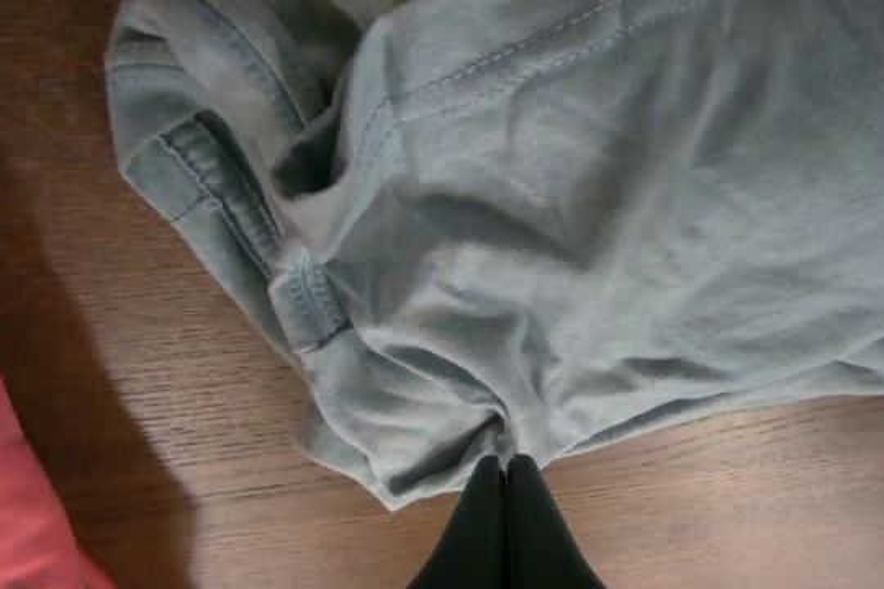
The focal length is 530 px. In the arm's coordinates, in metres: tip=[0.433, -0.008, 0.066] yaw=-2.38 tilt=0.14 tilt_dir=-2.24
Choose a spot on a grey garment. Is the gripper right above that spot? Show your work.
Grey garment: pixel (581, 223)
Where the gripper would land: (486, 360)
Error right in the picture ≈ 0.020 m
Error up in the picture ≈ 0.036 m
Picture right, in the arm's axes = (cos(yaw), sin(yaw)) = (cos(-2.38), sin(-2.38)) = (-0.724, -0.690)
Picture up, in the arm's axes = (-sin(yaw), cos(yaw)) = (0.690, -0.724)
Move = error right · picture right + error up · picture up = 0.020 · (-0.724, -0.690) + 0.036 · (0.690, -0.724) = (0.010, -0.040) m
Target = tip + move = (0.433, -0.008) + (0.010, -0.040) = (0.443, -0.048) m
Distance to move = √(0.010² + (-0.040)²) = 0.041 m
Lined up (within 0.02 m)? 0.041 ≥ 0.02, so no
